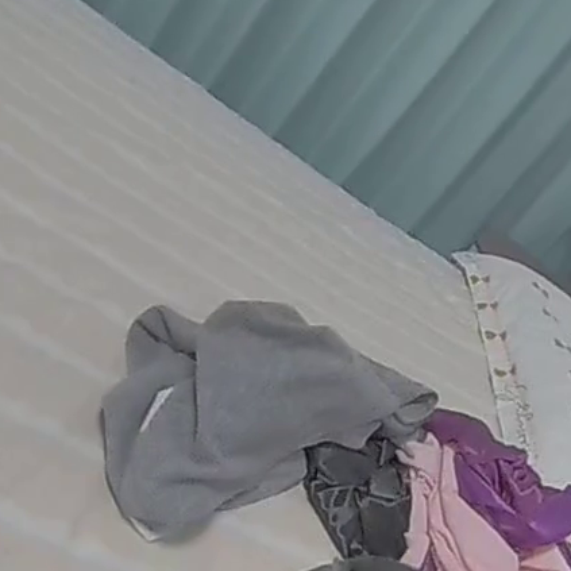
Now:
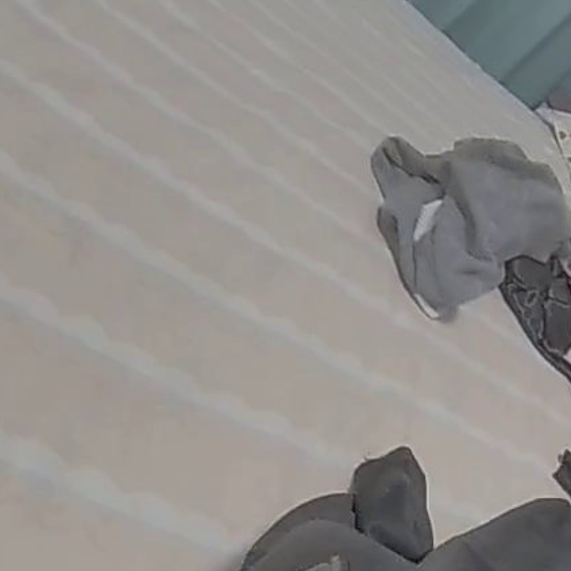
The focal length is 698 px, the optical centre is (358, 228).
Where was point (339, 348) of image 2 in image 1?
out of view
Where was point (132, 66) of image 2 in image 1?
out of view
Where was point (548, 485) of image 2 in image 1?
out of view
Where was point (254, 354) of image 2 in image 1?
out of view
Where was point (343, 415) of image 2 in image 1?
out of view
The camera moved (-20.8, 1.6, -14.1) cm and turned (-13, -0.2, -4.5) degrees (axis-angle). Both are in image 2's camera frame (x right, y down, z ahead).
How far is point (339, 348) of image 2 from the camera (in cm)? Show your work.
Same point in image 1: out of view, so can't triangulate
Depth ≈ 47.3 cm
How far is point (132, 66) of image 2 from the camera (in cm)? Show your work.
Same point in image 1: out of view, so can't triangulate
Depth ≈ 50.8 cm
